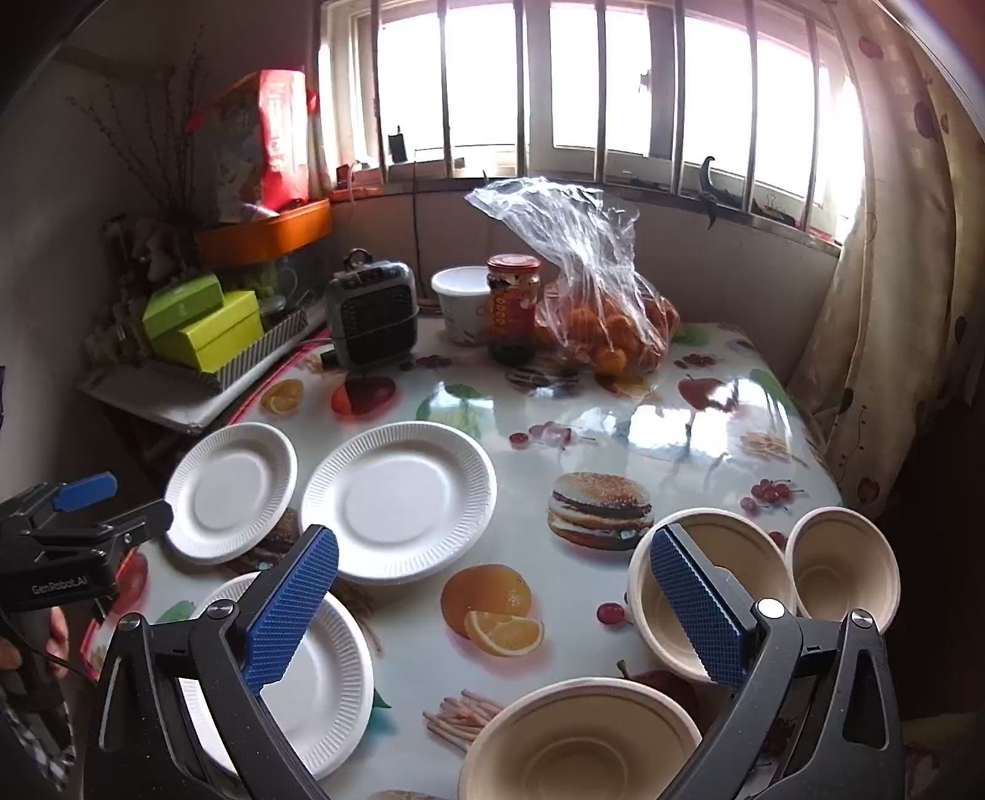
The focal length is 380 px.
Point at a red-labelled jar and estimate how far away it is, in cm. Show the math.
Location: (514, 276)
Endpoints: (489, 309), (535, 309)
Apparent size = 535 − 489 = 46 px
True size ≈ 5.6 cm
Depth = focal length × true size / apparent size = 380 × 5.6 / 46 = 46.3 cm
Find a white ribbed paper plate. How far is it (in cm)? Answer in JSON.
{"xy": [405, 495], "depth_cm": 32.9}
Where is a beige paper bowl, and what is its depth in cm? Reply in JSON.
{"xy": [583, 737], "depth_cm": 16.9}
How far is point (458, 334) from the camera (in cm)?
53.4
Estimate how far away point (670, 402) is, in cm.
42.8
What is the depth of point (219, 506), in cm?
30.9
